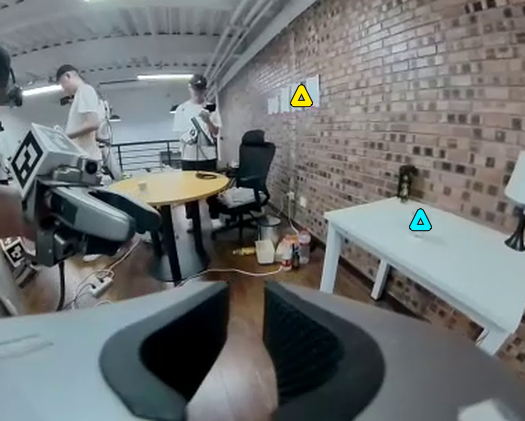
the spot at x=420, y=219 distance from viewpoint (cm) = 67
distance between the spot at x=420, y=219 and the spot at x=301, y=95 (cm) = 174
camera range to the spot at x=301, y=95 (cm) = 191
